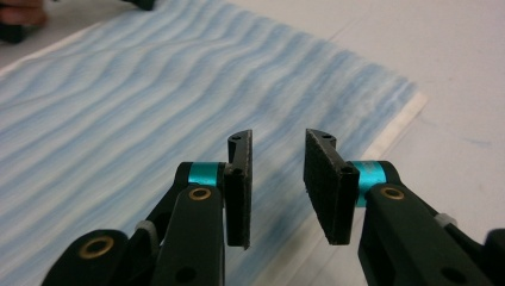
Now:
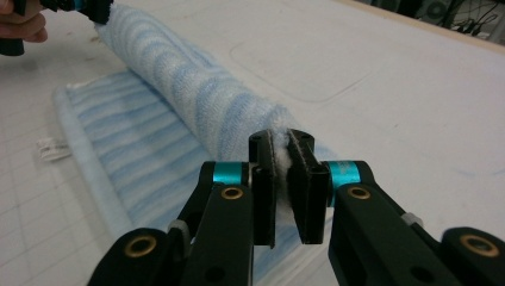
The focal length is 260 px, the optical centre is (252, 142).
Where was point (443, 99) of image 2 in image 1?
[446, 43]
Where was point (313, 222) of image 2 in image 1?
on the gripper
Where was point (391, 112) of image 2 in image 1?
[381, 69]
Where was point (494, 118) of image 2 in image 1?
out of view
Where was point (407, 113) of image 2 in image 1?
[402, 68]
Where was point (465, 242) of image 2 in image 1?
on the gripper
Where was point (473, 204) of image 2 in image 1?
[492, 185]
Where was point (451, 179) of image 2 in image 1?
[462, 152]
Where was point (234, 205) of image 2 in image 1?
on the gripper
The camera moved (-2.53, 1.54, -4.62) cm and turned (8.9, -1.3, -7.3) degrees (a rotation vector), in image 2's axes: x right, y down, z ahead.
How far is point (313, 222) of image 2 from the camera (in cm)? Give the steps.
In image 1: it moves with the camera, so can't triangulate
Depth ~ 8.0 cm
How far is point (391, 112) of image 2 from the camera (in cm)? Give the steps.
In image 1: (381, 69)
Lens distortion: small
With the camera's turn undone = (381, 69) rotated by (-8.9, 1.3, 7.3) degrees = (391, 127)
Shift in y = 127 - 112 = 15 px
Pixels from centre = 127 - 142 = -15 px
Depth = (focal length * move down - pixels from centre * move ahead) / shift = (260 * 1.54 - (-15) * (-4.62)) / 15 = (400.4 - 69.3) / 15 = 331.1 / 15 = 22.1 cm
